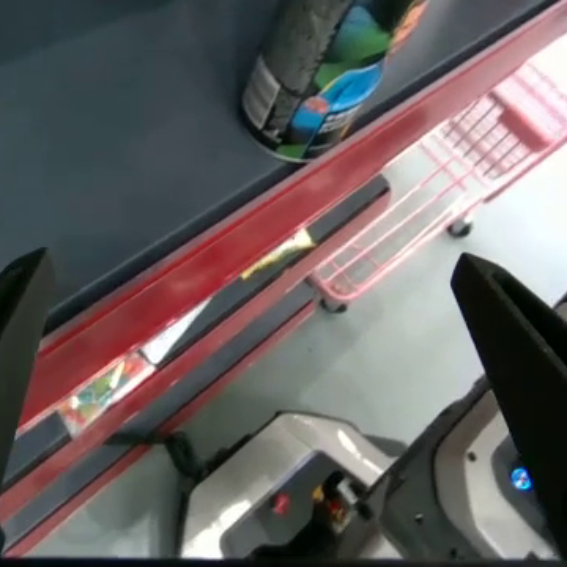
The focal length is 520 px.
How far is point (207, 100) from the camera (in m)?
0.299
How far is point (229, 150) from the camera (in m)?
0.287
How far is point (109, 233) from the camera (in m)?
0.251
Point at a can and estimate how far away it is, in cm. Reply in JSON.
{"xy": [333, 40], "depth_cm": 22.5}
